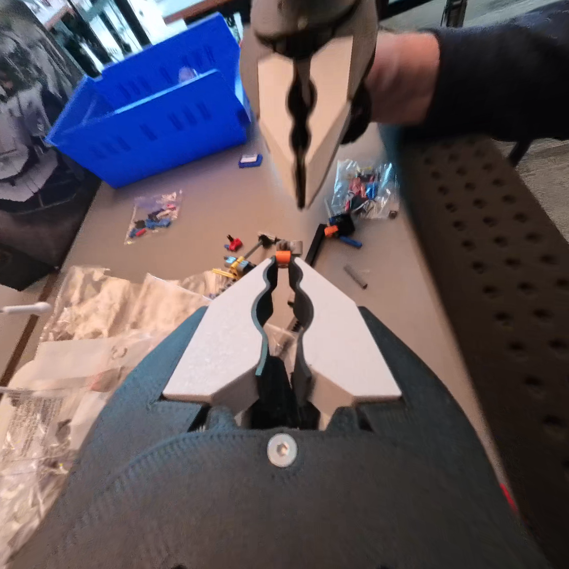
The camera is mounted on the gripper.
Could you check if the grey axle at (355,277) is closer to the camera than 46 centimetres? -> Yep
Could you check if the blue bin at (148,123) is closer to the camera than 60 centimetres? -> Yep
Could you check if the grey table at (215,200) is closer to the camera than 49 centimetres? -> Yep
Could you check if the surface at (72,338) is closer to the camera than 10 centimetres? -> Nope
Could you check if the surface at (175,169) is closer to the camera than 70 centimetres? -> Yep
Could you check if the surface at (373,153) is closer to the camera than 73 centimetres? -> Yep
